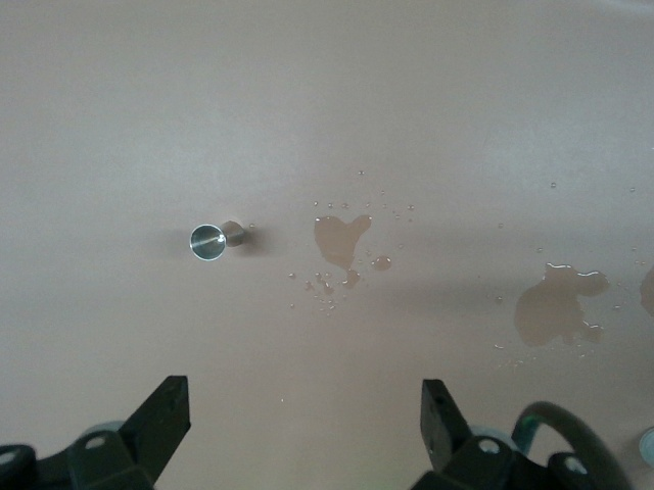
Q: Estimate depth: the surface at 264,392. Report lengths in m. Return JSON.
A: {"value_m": 0.68}
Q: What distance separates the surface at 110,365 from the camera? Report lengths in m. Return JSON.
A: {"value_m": 0.68}
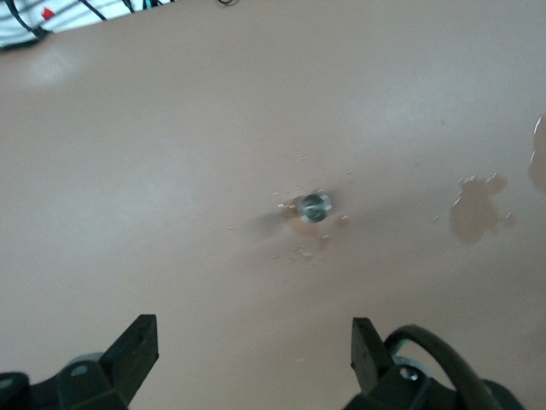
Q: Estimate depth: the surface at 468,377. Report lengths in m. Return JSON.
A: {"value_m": 0.10}
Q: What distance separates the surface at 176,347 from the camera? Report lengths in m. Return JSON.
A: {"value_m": 0.64}
